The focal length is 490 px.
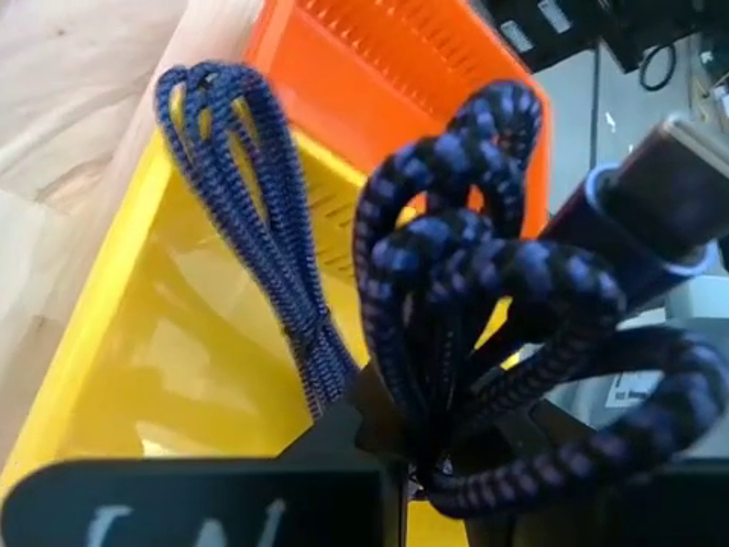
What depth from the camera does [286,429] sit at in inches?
7.82

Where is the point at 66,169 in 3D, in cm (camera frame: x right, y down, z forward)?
(-10.2, -3.5, 17.1)

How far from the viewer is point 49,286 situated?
161 mm

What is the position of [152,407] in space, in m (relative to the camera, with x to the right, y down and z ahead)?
(-0.073, 0.046, 0.171)

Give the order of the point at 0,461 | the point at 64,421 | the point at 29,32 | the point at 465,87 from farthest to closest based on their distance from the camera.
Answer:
1. the point at 465,87
2. the point at 29,32
3. the point at 0,461
4. the point at 64,421

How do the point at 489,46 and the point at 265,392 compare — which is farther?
the point at 489,46

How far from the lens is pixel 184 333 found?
18.3 cm

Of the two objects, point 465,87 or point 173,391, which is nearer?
point 173,391

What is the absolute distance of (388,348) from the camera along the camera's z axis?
7.0 cm

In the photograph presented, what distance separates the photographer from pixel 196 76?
0.12m

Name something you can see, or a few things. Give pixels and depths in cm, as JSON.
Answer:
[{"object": "yellow bin", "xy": [122, 335], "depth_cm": 16.9}]

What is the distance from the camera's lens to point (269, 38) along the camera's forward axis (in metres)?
0.14

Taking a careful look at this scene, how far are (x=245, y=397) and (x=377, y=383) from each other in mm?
126

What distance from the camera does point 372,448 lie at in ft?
0.20

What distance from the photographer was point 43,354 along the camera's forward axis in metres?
0.16

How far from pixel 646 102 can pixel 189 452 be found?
11.789 feet

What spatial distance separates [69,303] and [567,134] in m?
2.33

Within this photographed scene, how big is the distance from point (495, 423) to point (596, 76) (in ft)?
9.62
